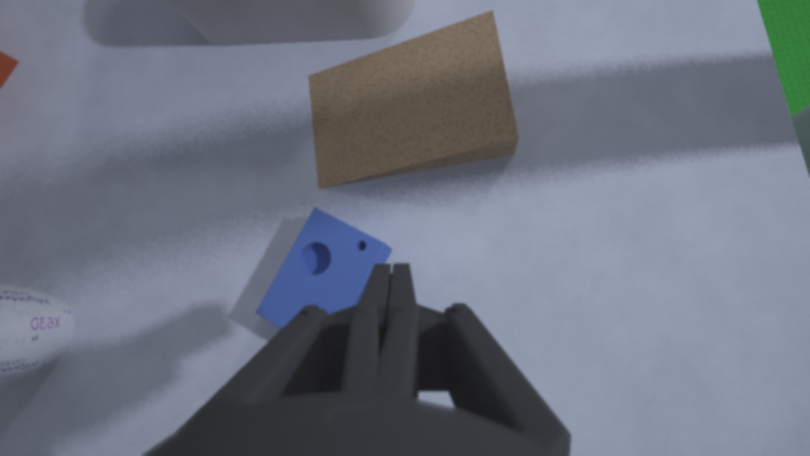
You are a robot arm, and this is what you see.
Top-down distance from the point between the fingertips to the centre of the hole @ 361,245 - 4.7 cm
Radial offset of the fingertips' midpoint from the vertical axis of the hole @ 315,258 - 7.0 cm
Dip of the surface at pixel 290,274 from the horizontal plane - 0°
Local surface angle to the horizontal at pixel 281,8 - 90°
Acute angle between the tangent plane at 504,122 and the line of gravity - 78°
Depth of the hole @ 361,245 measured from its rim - 0.8 cm
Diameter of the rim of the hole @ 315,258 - 2.1 cm
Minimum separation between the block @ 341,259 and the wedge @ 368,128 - 2.1 cm
